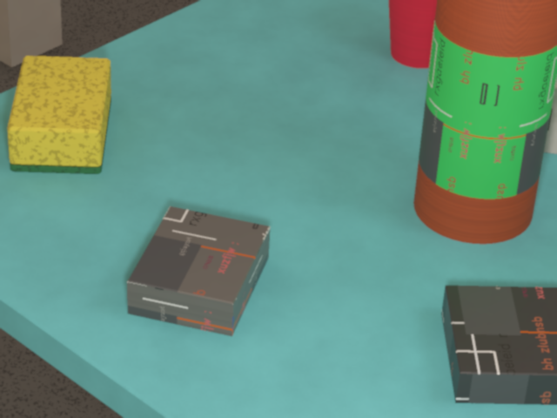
The sponge seen at <60, 115> vs the surface at <467, 405>, which is nearer the lens? Use a full sentence. In the comparison between the sponge seen at <60, 115> and the surface at <467, 405>, the closer to the camera is the surface at <467, 405>.
The box seen at <198, 271> vs the surface at <168, 91>, which is nearer the lens? Use a full sentence. In the comparison between the box seen at <198, 271> and the surface at <168, 91>, the closer to the camera is the box seen at <198, 271>.
The surface at <477, 360> vs the surface at <97, 98>, which is nearer the lens? Use a full sentence. In the comparison between the surface at <477, 360> and the surface at <97, 98>, the closer to the camera is the surface at <477, 360>.
